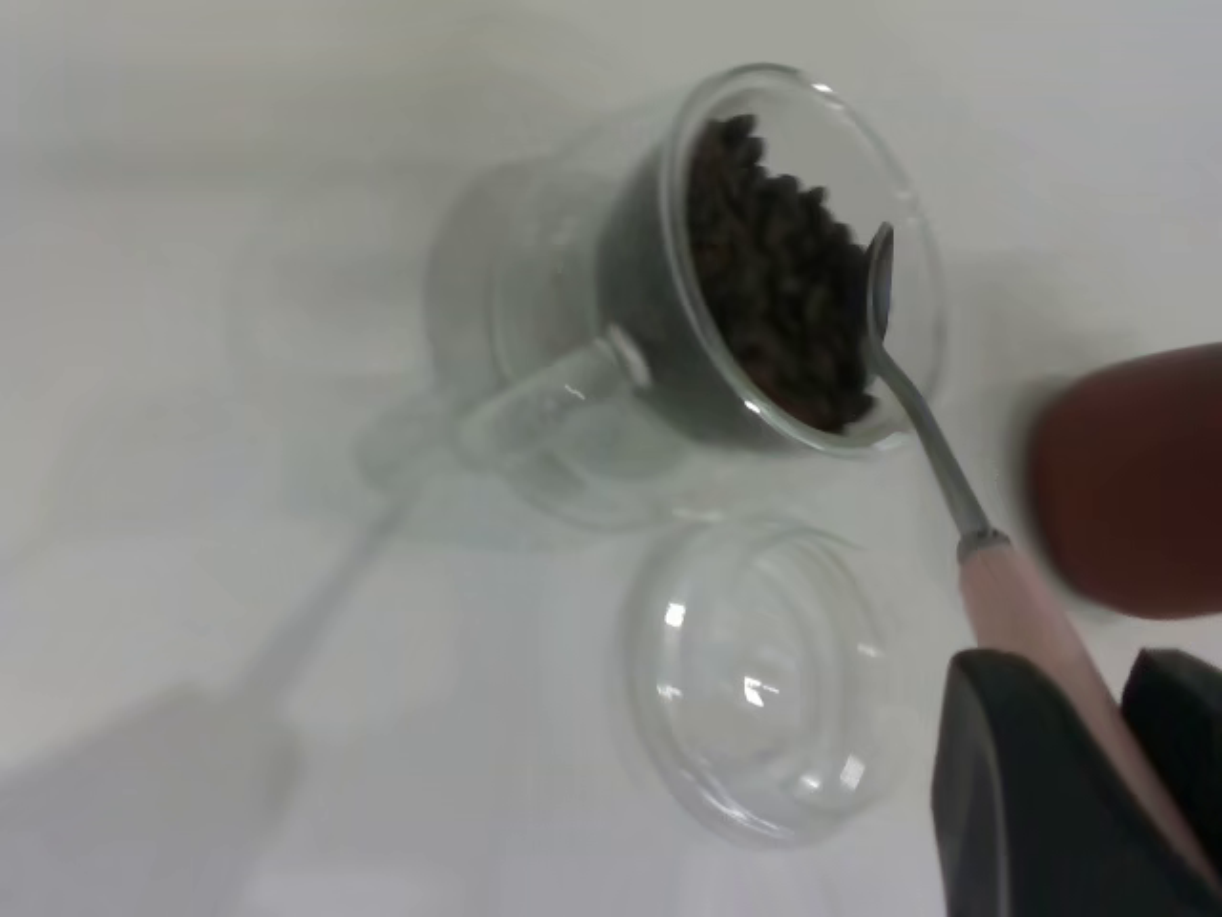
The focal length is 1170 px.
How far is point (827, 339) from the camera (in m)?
0.272
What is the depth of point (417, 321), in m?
0.282
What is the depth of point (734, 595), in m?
0.328
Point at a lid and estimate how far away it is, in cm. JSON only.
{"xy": [760, 679], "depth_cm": 32.7}
